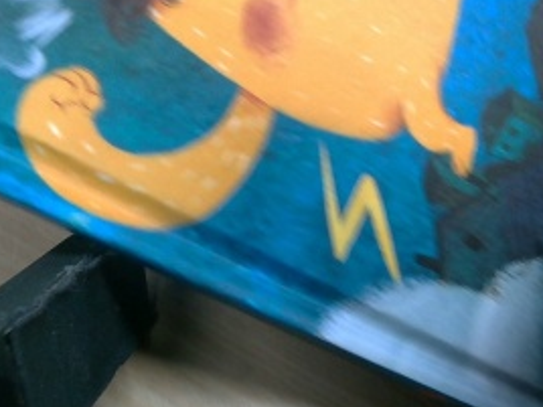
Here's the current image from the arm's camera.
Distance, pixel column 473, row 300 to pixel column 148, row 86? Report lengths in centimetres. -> Roughly 6.2 centimeters.
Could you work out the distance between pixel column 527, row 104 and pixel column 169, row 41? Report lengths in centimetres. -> Estimated: 6.4 centimeters.
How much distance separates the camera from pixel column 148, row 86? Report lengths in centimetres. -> 7.2 centimeters from the camera.
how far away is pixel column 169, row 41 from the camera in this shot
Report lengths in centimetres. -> I'd say 7.4 centimeters.
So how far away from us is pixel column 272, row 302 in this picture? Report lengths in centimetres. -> That's 6.6 centimeters.
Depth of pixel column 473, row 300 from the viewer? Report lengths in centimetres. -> 6.8 centimeters.
